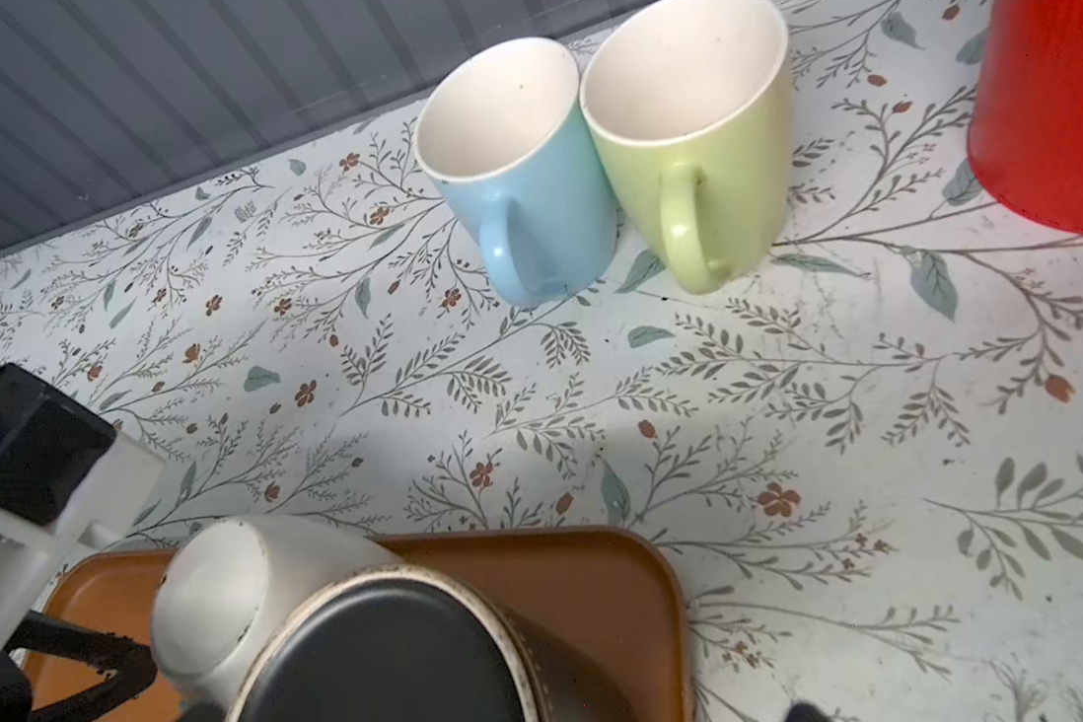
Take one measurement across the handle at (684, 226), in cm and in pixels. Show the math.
Real size ≈ 4.7 cm
Edge pixels: (668, 166), (703, 293)
Size in pixels = √((703 - 668)² + (293 - 166)²) = 132 px
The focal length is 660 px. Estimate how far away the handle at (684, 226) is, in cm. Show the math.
Distance from the camera = focal length · real size / size in pixels = 660 · 4.7 / 132 = 23.5 cm
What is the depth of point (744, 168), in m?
0.260
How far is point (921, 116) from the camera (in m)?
0.327
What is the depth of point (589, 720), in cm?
20.1
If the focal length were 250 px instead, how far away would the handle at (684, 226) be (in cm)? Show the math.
Distance from the camera = focal length · real size / size in pixels = 250 · 4.7 / 132 = 8.9 cm
